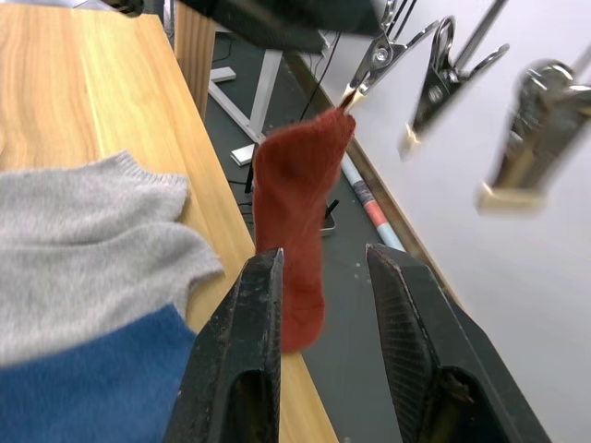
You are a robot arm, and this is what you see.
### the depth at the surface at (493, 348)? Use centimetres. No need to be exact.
6 centimetres

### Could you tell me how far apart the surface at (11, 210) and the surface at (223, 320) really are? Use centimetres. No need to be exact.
27 centimetres

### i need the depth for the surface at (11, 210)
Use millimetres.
258 millimetres

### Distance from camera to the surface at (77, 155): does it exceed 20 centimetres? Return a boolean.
true

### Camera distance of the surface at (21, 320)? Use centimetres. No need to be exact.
21 centimetres

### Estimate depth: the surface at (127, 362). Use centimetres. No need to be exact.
21 centimetres

